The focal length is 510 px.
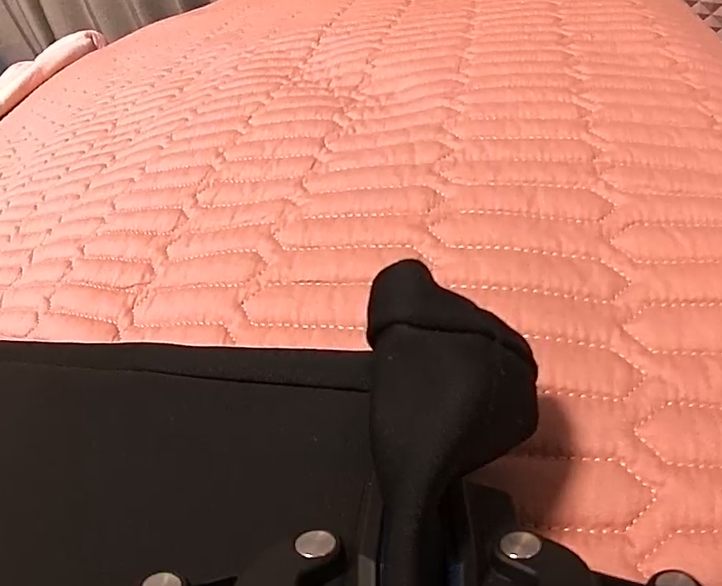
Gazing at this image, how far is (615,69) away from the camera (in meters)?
0.238

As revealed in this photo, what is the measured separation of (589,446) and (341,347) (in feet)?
0.257

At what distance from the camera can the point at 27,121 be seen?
621 millimetres

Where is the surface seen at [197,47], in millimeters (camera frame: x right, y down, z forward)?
(-196, -284, 515)

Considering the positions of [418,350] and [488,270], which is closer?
[418,350]

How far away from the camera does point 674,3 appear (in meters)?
0.305

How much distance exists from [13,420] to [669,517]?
0.221 m

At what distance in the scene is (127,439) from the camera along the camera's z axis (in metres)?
0.141

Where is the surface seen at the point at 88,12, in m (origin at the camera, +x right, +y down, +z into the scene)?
(-0.937, -0.936, 1.320)

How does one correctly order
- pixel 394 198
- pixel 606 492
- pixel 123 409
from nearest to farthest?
pixel 606 492 → pixel 123 409 → pixel 394 198

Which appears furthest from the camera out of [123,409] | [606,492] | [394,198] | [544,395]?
[394,198]

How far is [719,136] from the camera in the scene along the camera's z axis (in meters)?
0.180

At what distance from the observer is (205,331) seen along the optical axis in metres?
0.176

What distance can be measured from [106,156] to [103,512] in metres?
0.305

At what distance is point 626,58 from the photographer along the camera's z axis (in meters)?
0.247

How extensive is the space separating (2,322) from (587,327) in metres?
0.287

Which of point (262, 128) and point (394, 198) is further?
point (262, 128)

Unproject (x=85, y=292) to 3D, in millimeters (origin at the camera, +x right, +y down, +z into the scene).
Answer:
(-135, -2, 221)

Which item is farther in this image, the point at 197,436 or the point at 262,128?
the point at 262,128

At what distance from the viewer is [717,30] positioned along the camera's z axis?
66.1cm

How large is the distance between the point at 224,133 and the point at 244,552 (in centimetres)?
25.1

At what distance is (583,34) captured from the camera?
27.9 centimetres

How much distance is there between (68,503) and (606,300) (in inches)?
7.04
